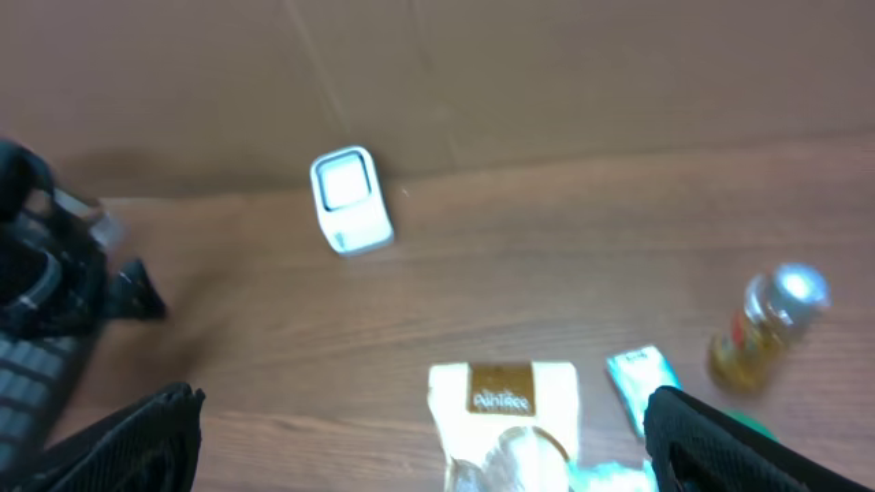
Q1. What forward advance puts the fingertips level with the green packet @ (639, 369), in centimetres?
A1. 27

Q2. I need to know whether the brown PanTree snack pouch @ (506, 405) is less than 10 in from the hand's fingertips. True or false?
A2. false

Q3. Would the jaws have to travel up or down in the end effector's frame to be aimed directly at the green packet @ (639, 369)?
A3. down

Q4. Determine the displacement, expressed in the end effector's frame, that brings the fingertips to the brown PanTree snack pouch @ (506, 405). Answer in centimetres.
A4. 7 to the right / 26 down / 26 forward

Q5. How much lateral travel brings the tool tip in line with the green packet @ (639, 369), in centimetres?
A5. 20 to the right

